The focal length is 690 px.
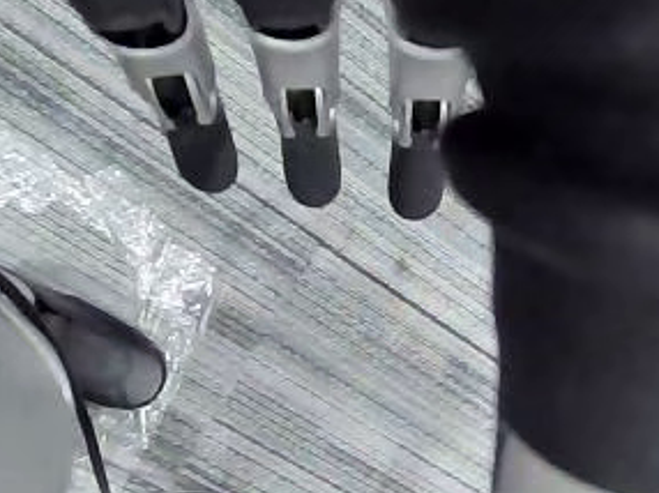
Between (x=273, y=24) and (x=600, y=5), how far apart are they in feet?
0.330

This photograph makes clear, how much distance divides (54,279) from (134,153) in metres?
0.116

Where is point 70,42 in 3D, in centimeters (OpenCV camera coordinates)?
(-19.3, -14.8, 57.3)

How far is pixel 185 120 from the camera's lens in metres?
0.156

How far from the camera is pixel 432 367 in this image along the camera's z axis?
2.006ft

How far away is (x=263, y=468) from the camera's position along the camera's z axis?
0.575m

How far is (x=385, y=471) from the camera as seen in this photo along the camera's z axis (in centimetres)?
59.6

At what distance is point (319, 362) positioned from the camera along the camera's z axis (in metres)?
0.590

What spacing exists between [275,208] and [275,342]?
4.35 inches

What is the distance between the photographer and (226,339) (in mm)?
575

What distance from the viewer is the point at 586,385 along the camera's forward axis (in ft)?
0.165

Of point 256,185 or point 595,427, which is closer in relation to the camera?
point 595,427

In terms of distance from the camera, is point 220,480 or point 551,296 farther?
point 220,480

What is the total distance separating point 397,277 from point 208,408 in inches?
7.73

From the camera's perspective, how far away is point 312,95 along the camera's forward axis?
153mm

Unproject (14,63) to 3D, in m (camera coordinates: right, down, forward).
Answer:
(-0.231, -0.130, 0.565)

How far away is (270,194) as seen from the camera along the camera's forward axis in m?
0.592

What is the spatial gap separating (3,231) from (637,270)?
56.8 cm

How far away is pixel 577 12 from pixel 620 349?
0.96 inches

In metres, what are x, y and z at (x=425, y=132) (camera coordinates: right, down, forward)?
(0.021, -0.024, 0.158)

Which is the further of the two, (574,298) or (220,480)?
(220,480)
